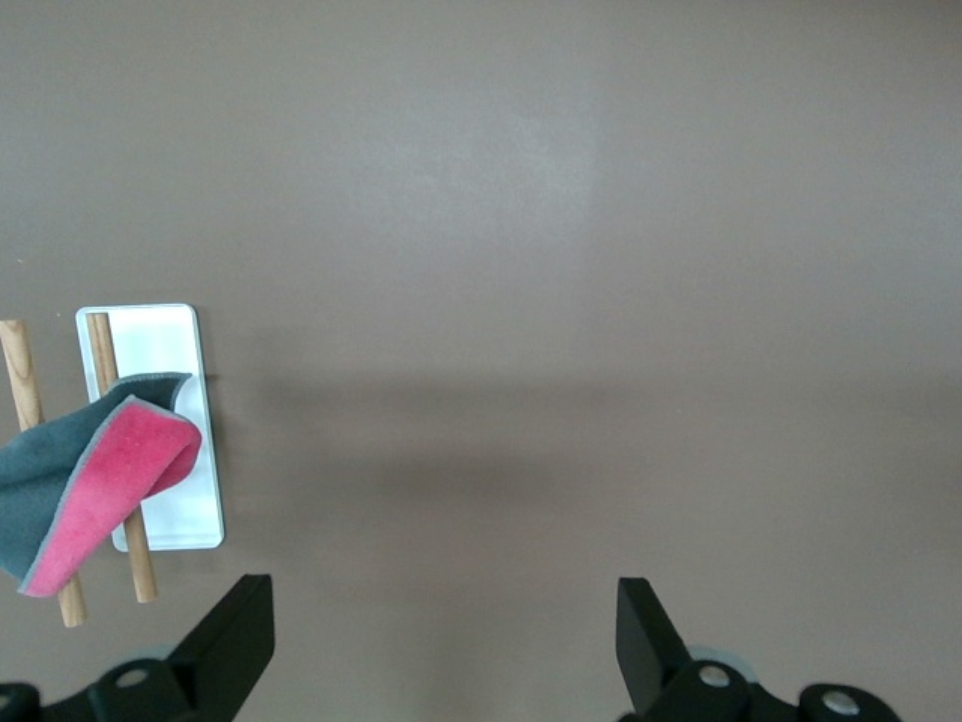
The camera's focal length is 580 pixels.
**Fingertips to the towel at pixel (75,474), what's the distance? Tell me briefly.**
About 37.6cm from the towel.

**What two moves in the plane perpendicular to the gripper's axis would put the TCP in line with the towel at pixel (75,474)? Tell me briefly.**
Shift 28.3cm left and 3.6cm down.

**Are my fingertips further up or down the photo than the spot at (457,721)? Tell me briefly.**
In the photo, the fingertips appear further up.

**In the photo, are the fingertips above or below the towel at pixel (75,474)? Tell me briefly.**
The fingertips appear below the towel at pixel (75,474) in the photo.

